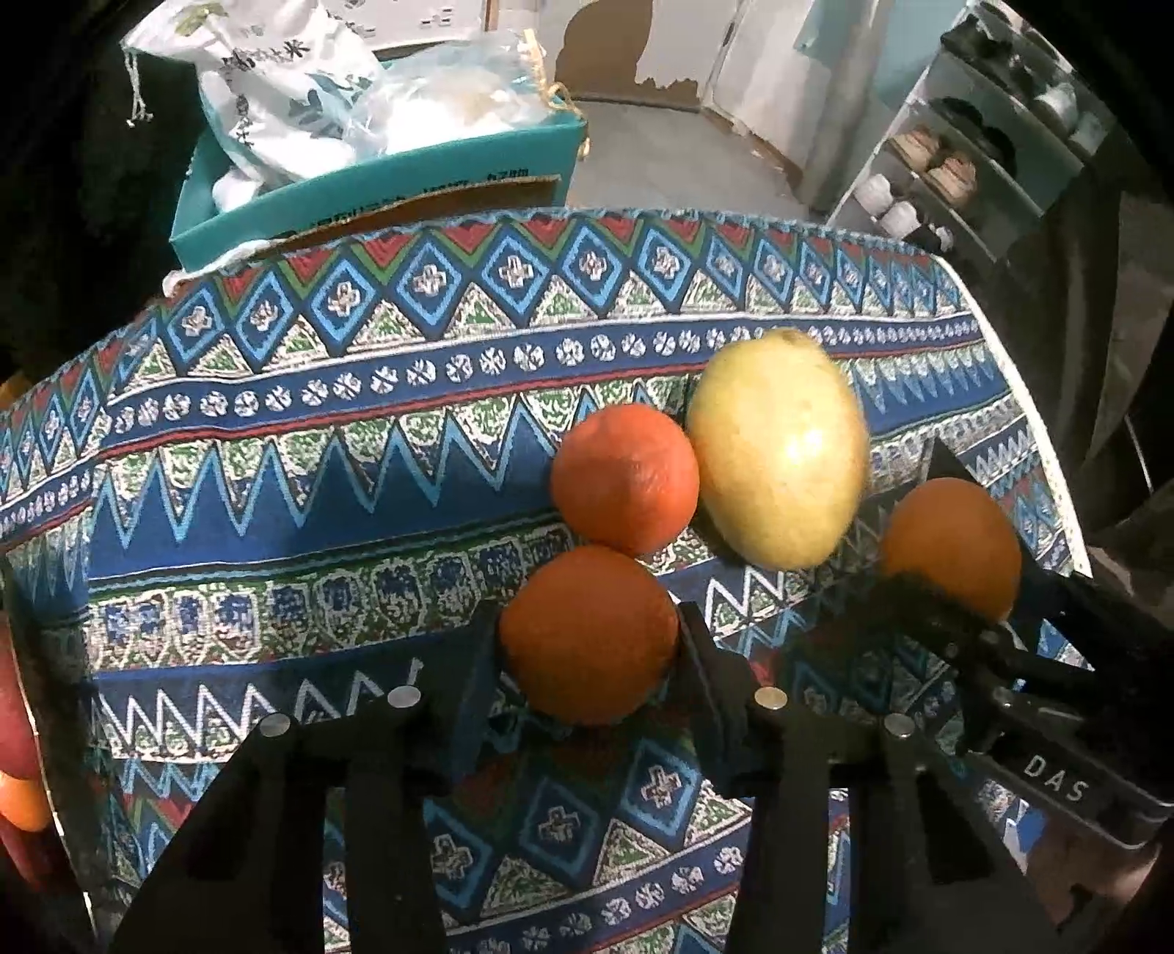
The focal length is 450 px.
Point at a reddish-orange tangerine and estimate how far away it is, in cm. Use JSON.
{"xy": [626, 479], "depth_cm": 11.7}
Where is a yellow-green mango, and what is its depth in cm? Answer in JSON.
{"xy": [782, 452], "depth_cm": 12.4}
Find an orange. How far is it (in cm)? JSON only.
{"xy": [589, 635], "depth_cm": 9.6}
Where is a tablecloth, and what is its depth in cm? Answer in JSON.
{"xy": [309, 470], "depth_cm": 13.3}
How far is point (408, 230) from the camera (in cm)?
16.3
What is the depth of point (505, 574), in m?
0.14
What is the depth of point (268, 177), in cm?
24.1
